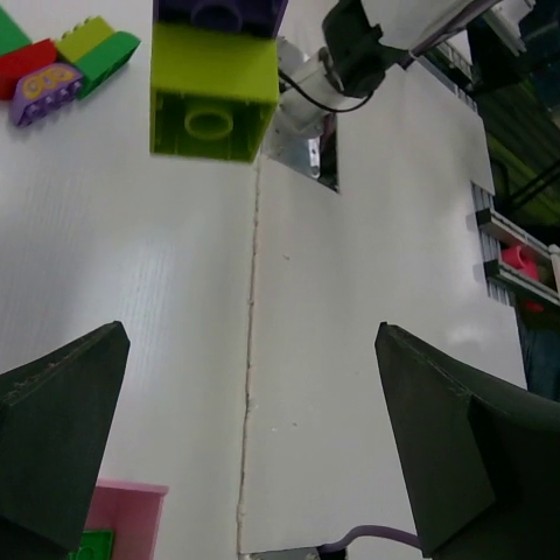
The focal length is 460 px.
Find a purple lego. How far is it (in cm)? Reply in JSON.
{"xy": [51, 86], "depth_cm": 36.2}
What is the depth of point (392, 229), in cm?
66.8
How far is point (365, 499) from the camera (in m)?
0.489
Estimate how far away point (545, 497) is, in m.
0.061
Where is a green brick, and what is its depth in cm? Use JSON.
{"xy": [215, 81], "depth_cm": 11.2}
